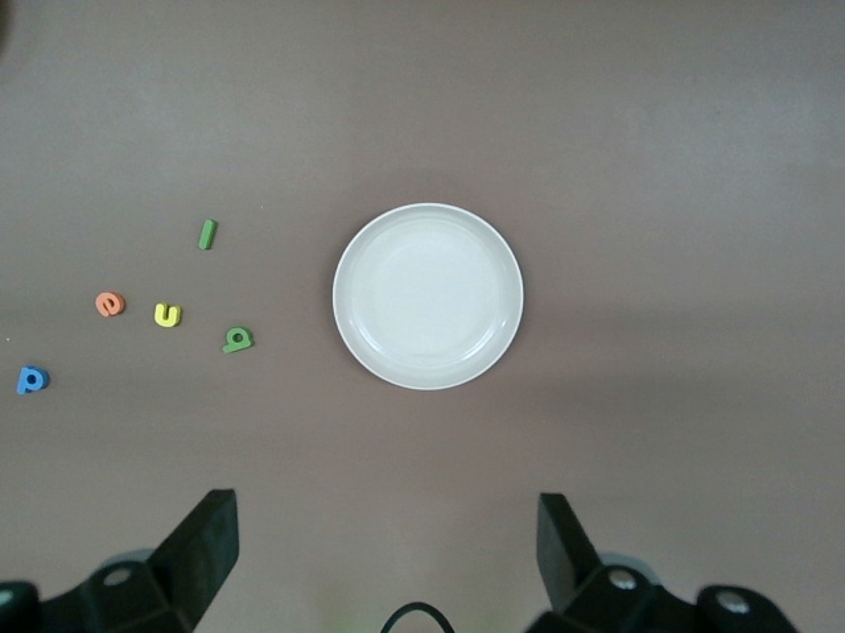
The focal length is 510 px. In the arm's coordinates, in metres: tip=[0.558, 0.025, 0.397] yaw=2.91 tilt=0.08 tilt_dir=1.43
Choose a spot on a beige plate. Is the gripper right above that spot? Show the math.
Beige plate: pixel (428, 296)
Going straight down, the gripper lands at: (409, 301)
Offset right in the picture ≈ 0.020 m
Offset up in the picture ≈ 0.005 m
Picture right, in the arm's axes = (cos(yaw), sin(yaw)) = (cos(2.91), sin(2.91)) = (-0.973, 0.230)
Picture up, in the arm's axes = (-sin(yaw), cos(yaw)) = (-0.230, -0.973)
Move = offset right * picture right + offset up * picture up = 0.020 * (-0.973, 0.230) + 0.005 * (-0.230, -0.973) = (-0.021, 0.000) m
Goal = tip + move = (0.558, 0.025) + (-0.021, 0.000) = (0.537, 0.025) m
Length of the move = sqrt((-0.021)^2 + 0.000^2) = 0.021 m
Lined up (within 0.02 m)? 0.021 >= 0.02, so no
